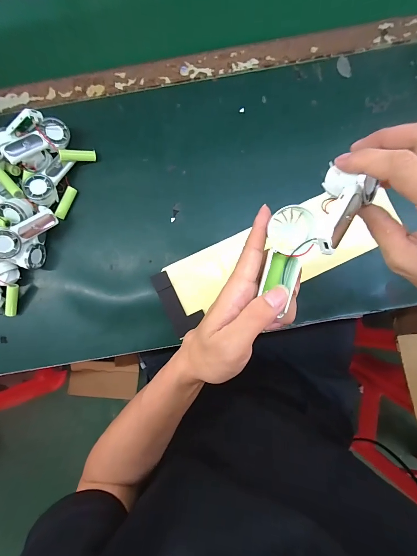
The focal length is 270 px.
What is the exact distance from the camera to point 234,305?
0.226m

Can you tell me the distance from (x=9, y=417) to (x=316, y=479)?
1786 millimetres

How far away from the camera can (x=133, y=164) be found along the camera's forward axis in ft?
1.407

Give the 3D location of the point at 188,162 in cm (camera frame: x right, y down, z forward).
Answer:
(-3.2, -18.2, 43.1)

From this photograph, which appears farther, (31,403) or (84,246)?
(31,403)

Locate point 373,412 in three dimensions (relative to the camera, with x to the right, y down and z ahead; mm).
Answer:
(606, 496, 1004)

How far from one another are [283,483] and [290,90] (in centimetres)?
53.3

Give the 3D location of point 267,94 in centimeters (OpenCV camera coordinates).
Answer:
(9.2, -28.4, 42.8)

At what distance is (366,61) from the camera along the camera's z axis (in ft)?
1.407

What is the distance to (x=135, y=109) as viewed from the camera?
0.433 m

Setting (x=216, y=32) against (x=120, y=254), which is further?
(x=216, y=32)

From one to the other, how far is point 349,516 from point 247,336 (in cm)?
20.8

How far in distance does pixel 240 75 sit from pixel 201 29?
0.628 ft

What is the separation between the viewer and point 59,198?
16.82 inches

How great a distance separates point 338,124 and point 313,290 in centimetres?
25.2

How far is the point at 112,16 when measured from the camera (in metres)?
0.493

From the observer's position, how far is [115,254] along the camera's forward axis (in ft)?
1.396

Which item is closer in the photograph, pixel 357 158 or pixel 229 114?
pixel 357 158

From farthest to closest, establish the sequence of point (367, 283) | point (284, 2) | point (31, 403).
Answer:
point (31, 403) > point (284, 2) > point (367, 283)

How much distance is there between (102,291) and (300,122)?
1.289 feet

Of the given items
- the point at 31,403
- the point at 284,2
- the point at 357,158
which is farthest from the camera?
the point at 31,403

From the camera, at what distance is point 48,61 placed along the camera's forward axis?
517 mm

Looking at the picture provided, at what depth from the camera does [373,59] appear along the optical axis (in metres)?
0.430
